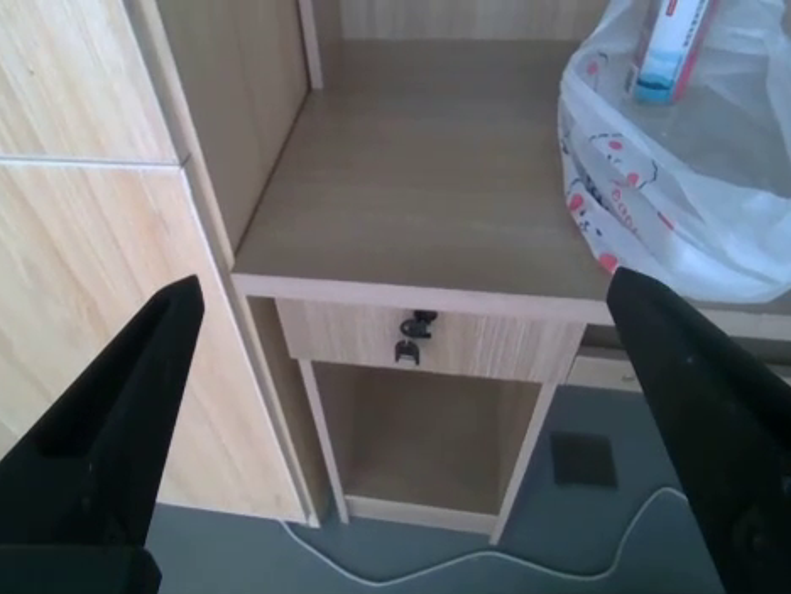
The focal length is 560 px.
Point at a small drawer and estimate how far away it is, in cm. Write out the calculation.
Pixel: (492, 347)
Endpoints: (284, 330), (573, 354)
Apparent span = sqrt((573 - 284)**2 + (354 - 330)**2) = 290 px
True span ~ 25.5 cm
Depth = focal length * true span / apparent span = 560 * 25.5 / 290 = 49.2 cm
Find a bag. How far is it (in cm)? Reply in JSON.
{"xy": [725, 197], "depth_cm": 32.8}
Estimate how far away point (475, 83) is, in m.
0.62
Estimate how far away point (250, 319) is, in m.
0.51
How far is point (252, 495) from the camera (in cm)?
81.6
